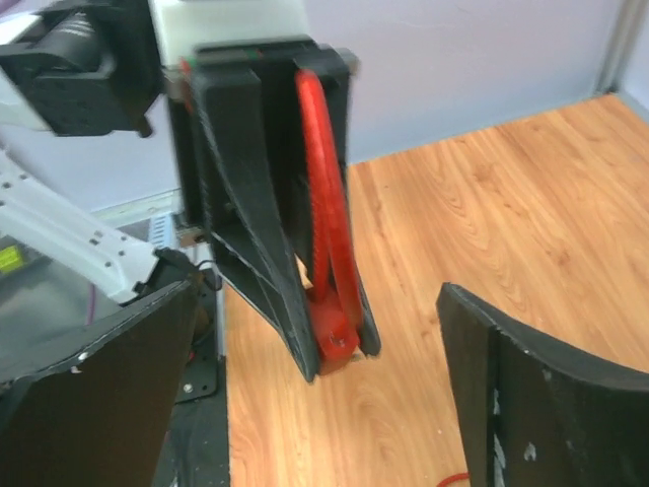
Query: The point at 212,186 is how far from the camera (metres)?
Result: 0.180m.
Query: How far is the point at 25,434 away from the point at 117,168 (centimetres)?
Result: Just about 77.4cm.
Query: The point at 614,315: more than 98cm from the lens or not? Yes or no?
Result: no
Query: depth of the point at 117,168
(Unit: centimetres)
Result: Its depth is about 75.9cm.
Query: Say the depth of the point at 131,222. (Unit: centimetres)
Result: Maybe 77.8cm.
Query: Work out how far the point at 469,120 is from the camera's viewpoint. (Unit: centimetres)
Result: It's about 78.9cm away.
